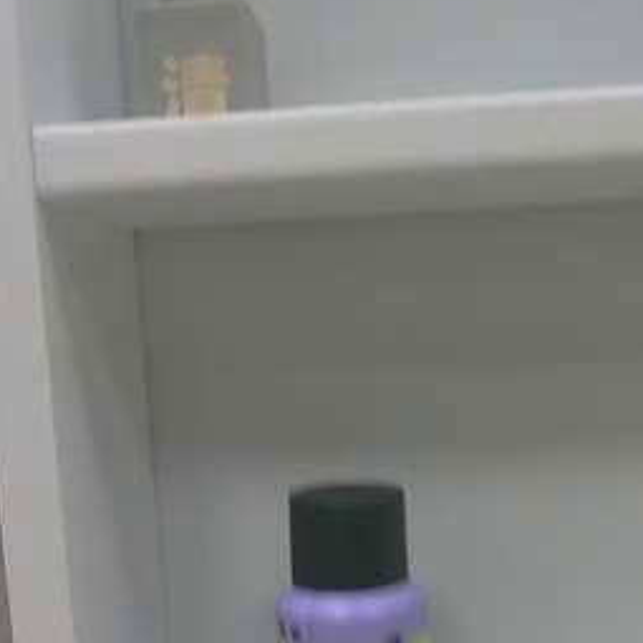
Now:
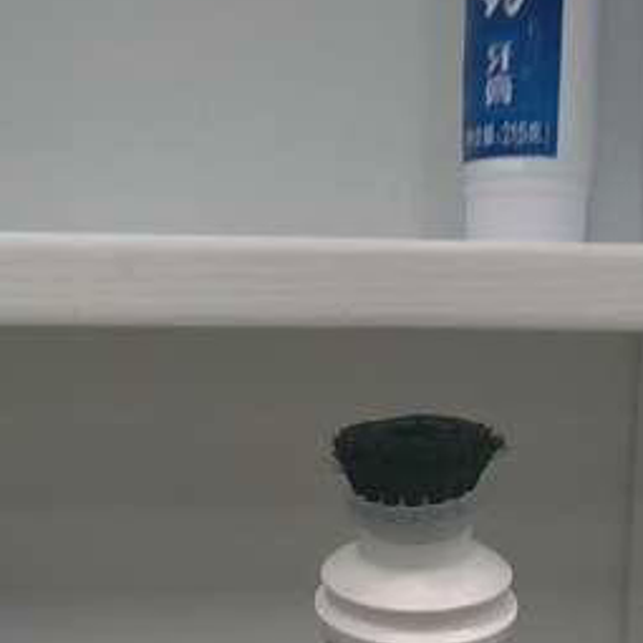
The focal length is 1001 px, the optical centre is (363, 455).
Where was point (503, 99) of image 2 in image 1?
out of view
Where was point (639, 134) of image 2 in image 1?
out of view
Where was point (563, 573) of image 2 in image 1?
out of view
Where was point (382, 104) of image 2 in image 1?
out of view
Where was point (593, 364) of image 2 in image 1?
out of view
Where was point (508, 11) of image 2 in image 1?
out of view
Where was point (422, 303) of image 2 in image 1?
out of view
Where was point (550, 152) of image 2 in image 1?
out of view
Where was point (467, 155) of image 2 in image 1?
out of view
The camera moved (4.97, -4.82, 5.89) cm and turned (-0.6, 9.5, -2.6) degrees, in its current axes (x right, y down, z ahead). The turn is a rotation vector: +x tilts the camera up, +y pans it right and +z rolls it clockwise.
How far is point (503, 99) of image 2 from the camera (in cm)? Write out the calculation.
Same point in image 1: out of view, so can't triangulate
Estimated depth ≈ 24.6 cm
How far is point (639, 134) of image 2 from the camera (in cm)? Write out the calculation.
Same point in image 1: out of view, so can't triangulate
Estimated depth ≈ 27.5 cm
